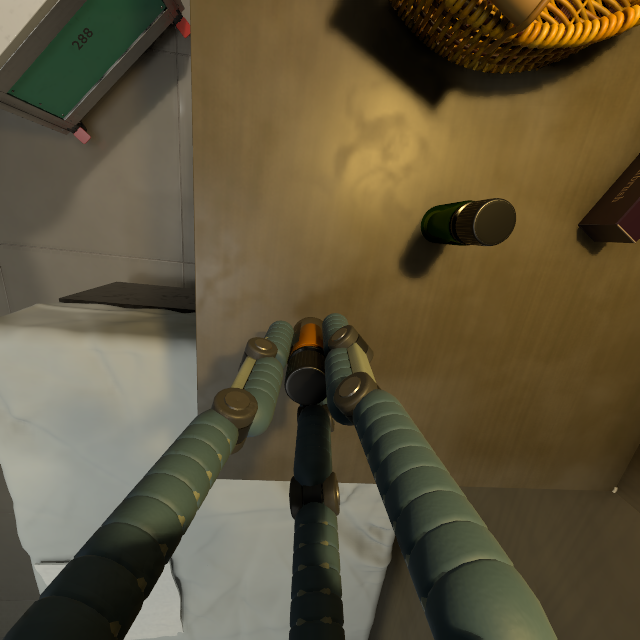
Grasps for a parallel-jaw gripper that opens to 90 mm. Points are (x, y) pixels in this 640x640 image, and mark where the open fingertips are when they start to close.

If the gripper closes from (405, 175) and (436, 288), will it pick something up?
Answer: No

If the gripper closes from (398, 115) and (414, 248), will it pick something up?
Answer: No

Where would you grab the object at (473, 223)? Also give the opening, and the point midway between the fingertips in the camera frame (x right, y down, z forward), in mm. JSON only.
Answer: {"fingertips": [[455, 262], [464, 180]], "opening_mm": 45, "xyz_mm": [81, -56, 166]}

